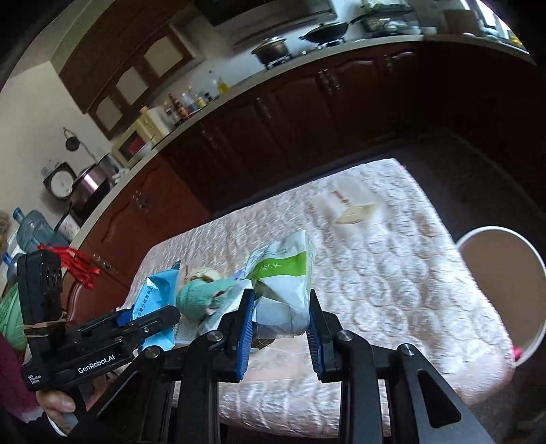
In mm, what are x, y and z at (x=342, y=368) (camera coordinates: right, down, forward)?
(26, 47, 66)

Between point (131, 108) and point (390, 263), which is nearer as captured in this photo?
point (390, 263)

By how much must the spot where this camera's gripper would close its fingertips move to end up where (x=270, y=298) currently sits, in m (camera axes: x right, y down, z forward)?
(-0.003, -0.007, -0.018)

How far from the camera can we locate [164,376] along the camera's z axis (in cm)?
6.1

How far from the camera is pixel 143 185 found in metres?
1.049

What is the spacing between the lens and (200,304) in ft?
0.866

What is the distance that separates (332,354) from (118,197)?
1185mm

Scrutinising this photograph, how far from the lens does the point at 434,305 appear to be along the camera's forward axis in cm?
17.0

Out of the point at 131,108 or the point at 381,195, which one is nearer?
the point at 381,195

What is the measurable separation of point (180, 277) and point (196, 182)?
3.785ft

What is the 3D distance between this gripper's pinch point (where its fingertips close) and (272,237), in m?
0.276

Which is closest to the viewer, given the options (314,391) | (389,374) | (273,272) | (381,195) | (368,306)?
(389,374)

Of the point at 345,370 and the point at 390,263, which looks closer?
the point at 345,370

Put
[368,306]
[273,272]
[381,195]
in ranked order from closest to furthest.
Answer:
[273,272] → [368,306] → [381,195]

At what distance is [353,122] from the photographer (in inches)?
44.27

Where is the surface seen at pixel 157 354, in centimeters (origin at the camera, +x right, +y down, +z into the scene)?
(-4.7, 4.4, 6.6)

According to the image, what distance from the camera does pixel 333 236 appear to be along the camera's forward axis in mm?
331

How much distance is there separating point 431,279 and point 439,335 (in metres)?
0.073

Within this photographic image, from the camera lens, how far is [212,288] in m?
0.272

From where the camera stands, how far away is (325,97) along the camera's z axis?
101.1cm

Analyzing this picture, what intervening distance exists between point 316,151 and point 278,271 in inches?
53.03

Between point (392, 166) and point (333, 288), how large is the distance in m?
0.280

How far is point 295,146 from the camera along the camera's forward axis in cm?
126.7

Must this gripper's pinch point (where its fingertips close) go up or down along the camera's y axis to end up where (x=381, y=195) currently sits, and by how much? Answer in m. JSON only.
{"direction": "up", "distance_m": 0.120}

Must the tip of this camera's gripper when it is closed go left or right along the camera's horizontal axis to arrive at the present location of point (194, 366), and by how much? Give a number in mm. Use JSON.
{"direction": "left", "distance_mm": 30}

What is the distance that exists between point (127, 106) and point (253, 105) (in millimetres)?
1149

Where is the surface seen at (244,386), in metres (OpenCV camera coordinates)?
(-0.034, 0.161, 0.197)
